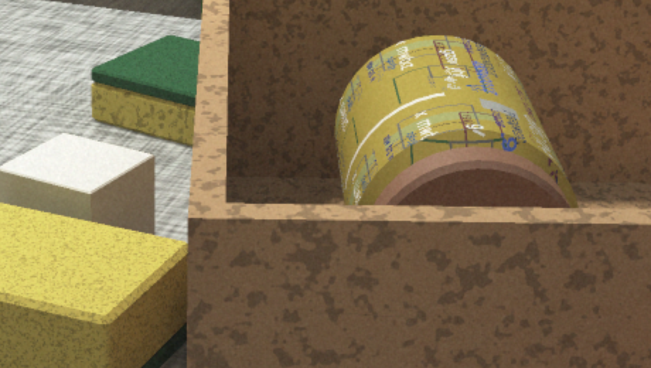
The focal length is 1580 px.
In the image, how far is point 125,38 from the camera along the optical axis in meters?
0.81

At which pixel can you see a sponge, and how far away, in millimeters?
(24, 303), 479 millimeters

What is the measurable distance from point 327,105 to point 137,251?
0.15m

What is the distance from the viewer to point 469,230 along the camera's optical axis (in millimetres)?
340

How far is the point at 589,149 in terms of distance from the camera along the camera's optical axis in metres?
0.65

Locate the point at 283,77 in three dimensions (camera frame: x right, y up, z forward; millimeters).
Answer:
(-17, 43, 634)

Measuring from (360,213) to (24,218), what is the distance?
0.22 metres

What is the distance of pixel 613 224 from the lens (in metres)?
0.34

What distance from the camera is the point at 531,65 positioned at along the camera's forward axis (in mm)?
637

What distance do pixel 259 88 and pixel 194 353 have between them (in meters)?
0.30

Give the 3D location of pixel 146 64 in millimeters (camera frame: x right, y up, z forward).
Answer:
(-80, 53, 706)

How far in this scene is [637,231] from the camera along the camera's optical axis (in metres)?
0.34

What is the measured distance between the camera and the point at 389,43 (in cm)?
63.0

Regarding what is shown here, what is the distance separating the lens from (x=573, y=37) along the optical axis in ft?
2.08
